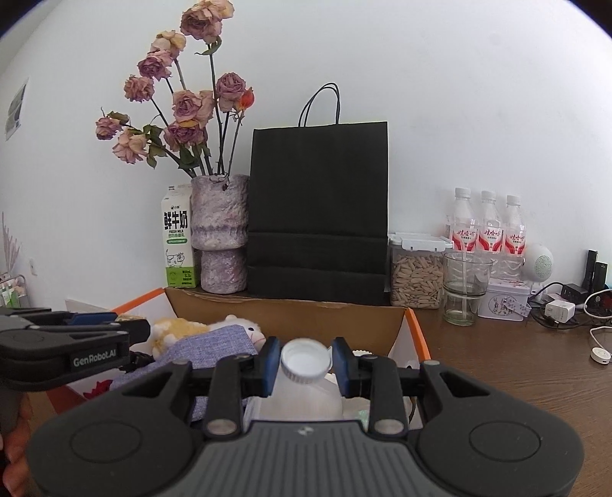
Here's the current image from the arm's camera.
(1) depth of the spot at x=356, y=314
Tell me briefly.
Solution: Around 31.6 cm.
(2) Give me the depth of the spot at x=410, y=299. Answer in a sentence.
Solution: It's about 48.7 cm away.
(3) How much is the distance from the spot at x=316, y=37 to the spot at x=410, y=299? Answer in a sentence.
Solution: That's roughly 61.2 cm.
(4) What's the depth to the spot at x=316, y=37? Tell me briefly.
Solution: Estimated at 48.3 cm.
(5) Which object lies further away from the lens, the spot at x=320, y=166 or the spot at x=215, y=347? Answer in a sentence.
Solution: I'd go with the spot at x=320, y=166.
